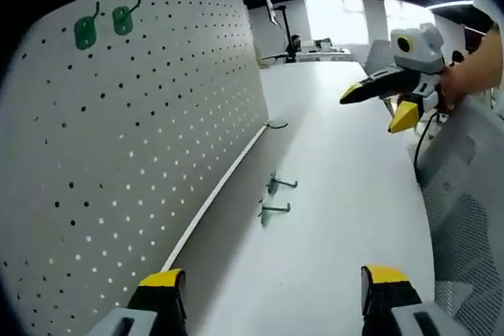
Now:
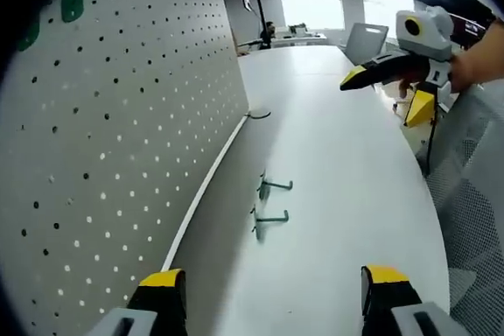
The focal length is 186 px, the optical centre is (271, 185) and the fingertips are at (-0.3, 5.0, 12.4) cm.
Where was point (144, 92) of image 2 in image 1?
[169, 106]
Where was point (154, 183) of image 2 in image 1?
[171, 183]
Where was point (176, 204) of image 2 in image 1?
[189, 202]
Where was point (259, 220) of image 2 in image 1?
[265, 208]
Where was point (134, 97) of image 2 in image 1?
[159, 109]
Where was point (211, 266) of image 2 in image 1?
[217, 251]
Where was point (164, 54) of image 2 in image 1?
[186, 73]
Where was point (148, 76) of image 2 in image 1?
[172, 92]
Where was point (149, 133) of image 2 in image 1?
[171, 140]
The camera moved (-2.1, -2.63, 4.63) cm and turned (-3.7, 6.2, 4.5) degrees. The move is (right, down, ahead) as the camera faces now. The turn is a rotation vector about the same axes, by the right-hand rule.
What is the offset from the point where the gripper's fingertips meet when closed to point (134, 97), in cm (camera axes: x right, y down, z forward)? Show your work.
Match in image 1: (159, 109)
Lens distortion: too large to triangulate
Depth: about 13.4 cm
Right of the camera: about -14.0 cm
Down from the camera: about -8.9 cm
Offset = (right, down, depth) - fingertips = (-14.0, -8.9, 13.4) - (-0.3, 5.0, 12.4) = (-13.7, -13.9, 1.0) cm
Between the fingers? no
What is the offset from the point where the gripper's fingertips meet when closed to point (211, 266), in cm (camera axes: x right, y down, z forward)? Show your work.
Match in image 1: (217, 251)
Lens distortion: too large to triangulate
Depth: about 19.5 cm
Right of the camera: about -7.1 cm
Down from the camera: about 9.6 cm
Offset = (right, down, depth) - fingertips = (-7.1, 9.6, 19.5) - (-0.3, 5.0, 12.4) = (-6.8, 4.6, 7.1) cm
Between the fingers? no
